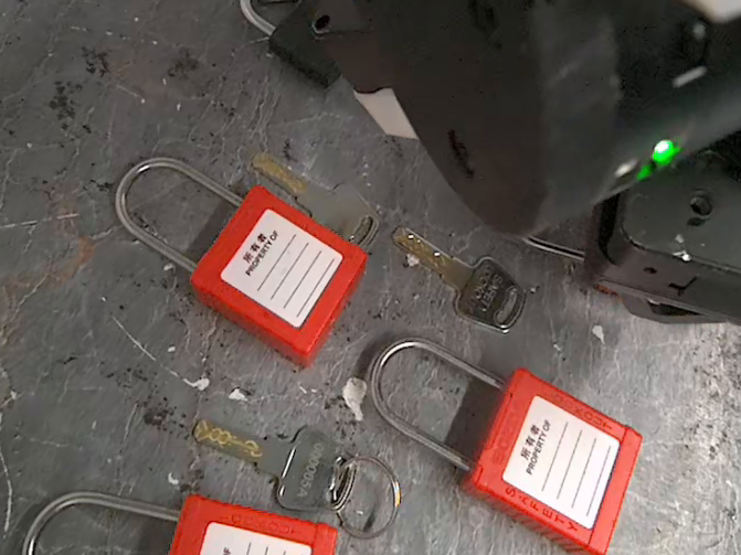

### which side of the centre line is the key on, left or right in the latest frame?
Right.

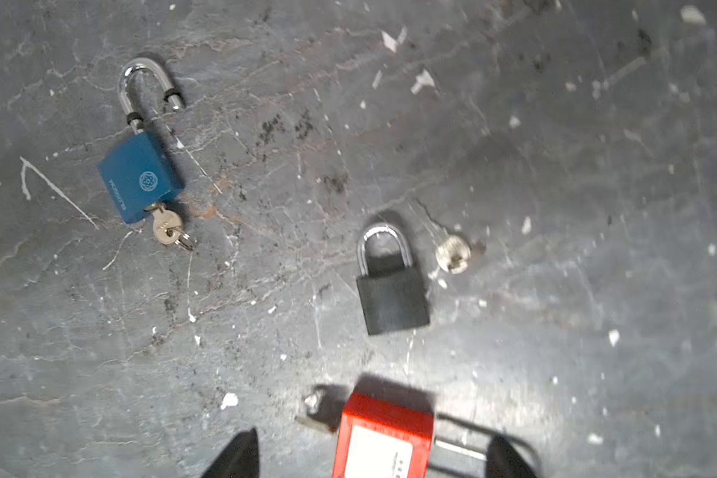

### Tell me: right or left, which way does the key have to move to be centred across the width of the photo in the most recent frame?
Right.

